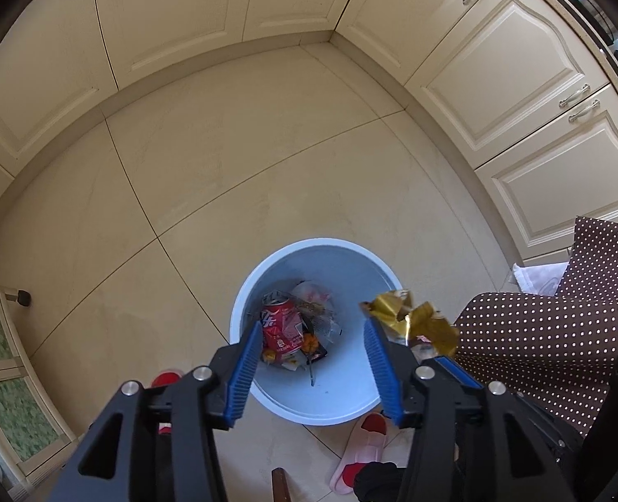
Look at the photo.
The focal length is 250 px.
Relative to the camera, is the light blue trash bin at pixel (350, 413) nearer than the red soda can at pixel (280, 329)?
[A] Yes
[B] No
A
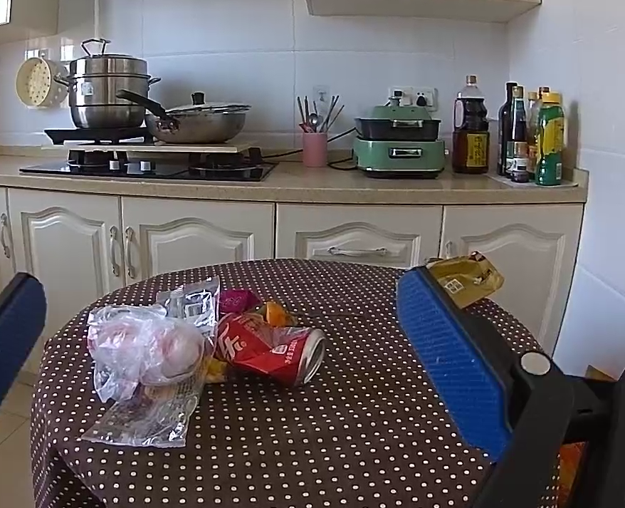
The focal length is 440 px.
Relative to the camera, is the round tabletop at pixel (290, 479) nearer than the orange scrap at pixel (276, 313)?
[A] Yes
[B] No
A
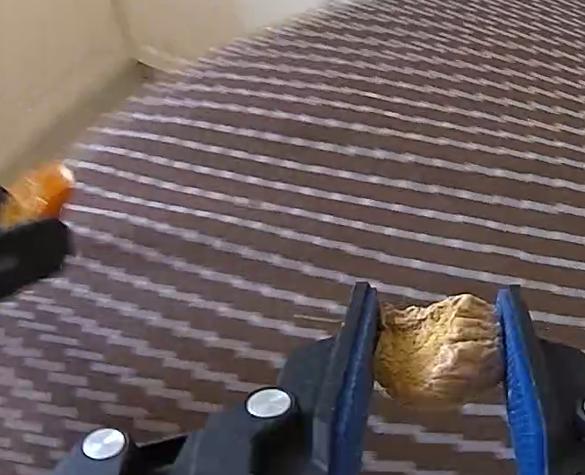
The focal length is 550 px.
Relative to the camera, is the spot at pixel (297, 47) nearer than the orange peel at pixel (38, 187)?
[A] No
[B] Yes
A
